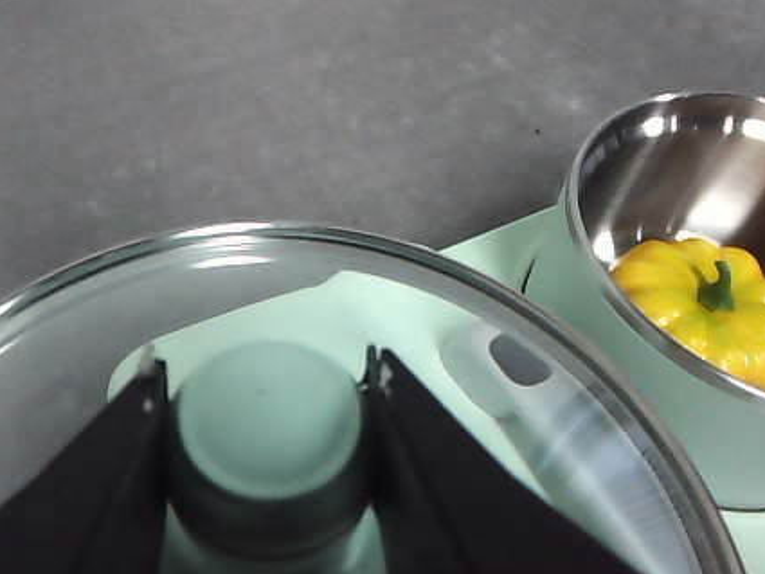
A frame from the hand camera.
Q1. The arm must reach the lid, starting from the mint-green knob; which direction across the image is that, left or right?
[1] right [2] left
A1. [2]

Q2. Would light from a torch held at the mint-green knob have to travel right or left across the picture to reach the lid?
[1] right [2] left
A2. [2]

